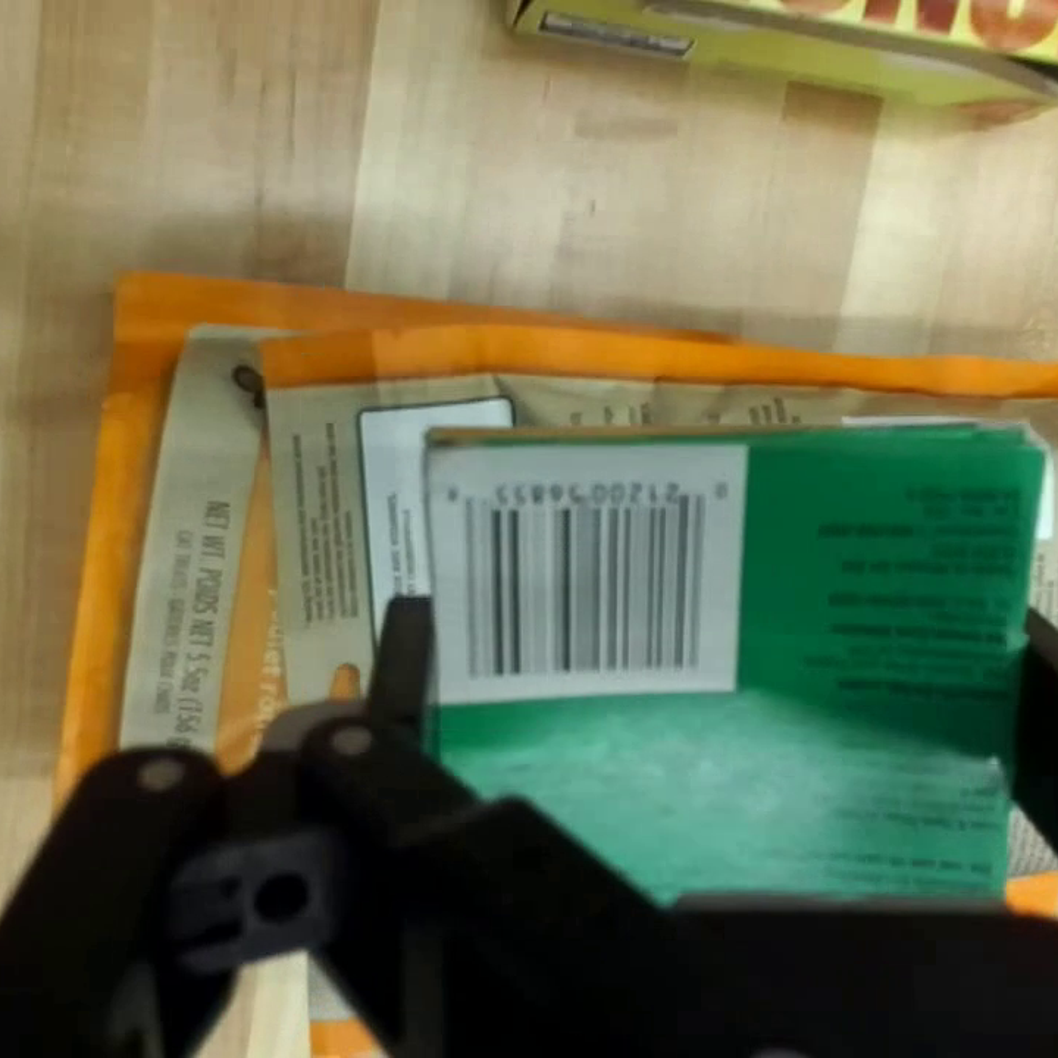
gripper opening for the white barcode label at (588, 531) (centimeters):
4.2
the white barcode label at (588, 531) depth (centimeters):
14.5
